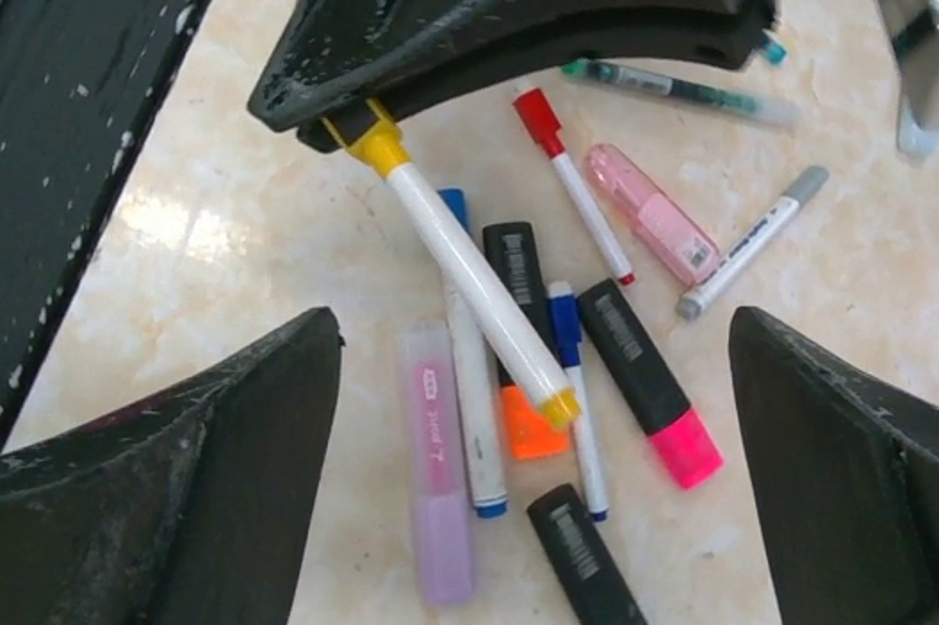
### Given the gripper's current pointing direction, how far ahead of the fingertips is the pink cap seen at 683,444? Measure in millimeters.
75 mm

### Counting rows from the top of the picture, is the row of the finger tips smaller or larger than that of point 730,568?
Smaller

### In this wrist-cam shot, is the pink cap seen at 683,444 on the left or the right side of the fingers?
Right

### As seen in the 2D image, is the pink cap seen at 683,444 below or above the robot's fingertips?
Below

